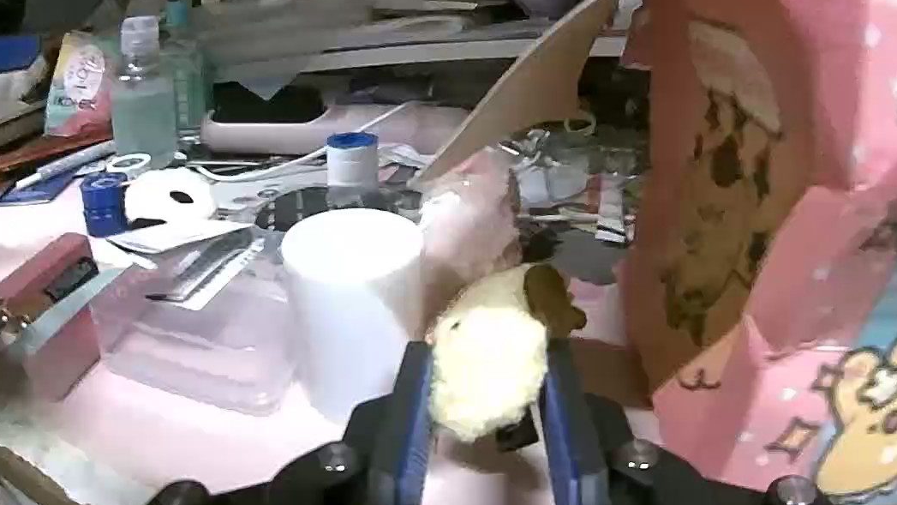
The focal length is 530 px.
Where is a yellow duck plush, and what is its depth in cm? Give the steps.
Position in the image: (490, 336)
Edge pixels: (438, 423), (553, 268)
Size in the image = sqrt((553 - 438)^2 + (423 - 268)^2) = 193 px
Real size ≈ 4.7 cm
Depth = focal length * real size / size in the image = 530 * 4.7 / 193 = 12.9 cm
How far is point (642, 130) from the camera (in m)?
0.394
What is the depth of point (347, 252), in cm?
12.8
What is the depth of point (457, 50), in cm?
33.9
